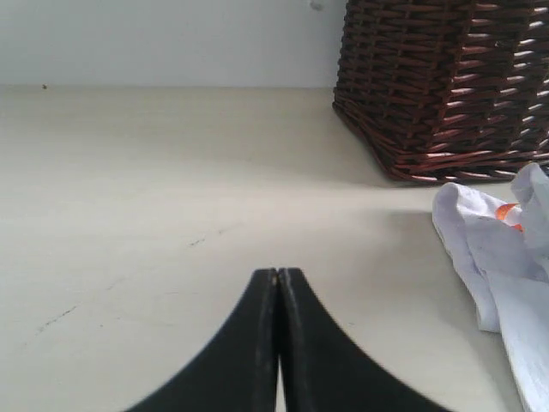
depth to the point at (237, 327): 8.4 centimeters
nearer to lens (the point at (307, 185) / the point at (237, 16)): the point at (307, 185)
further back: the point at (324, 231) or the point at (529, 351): the point at (324, 231)
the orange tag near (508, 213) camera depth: 40.4 centimeters
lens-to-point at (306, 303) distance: 9.4 centimeters
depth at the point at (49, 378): 26.4 centimeters
